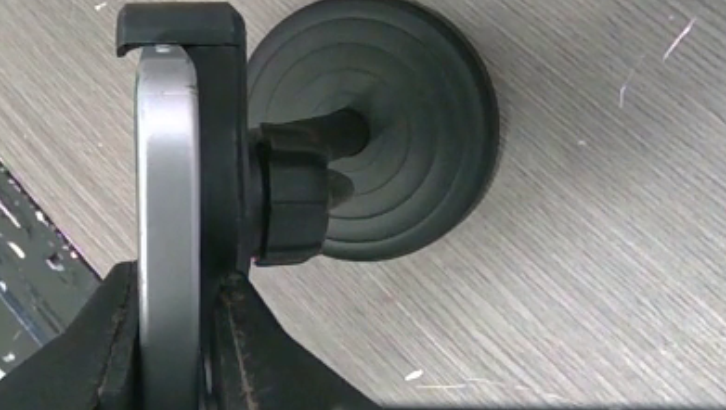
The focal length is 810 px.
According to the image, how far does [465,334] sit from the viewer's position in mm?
359

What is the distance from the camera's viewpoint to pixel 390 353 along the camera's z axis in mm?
372

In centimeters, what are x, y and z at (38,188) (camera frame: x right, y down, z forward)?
(-18.2, -0.9, 42.7)

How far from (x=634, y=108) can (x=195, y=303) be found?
0.25m

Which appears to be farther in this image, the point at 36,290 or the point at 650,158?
the point at 36,290

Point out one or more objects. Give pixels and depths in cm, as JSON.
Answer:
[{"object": "stand", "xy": [374, 127], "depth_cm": 34.2}]

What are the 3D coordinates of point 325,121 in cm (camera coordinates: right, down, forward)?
(-1.6, -3.4, 33.3)

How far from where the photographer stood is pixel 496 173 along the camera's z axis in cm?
34.1

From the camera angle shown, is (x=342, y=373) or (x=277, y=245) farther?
(x=342, y=373)

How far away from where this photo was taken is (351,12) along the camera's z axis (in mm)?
334

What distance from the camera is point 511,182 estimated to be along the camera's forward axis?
340 millimetres

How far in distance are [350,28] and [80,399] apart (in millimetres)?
272

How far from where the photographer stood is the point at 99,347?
9.6cm

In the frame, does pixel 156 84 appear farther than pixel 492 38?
No

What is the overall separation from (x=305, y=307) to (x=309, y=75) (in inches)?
4.34

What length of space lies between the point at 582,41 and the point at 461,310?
11.9 centimetres

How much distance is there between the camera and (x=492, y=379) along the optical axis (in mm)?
358

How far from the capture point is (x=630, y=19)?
1.034 feet
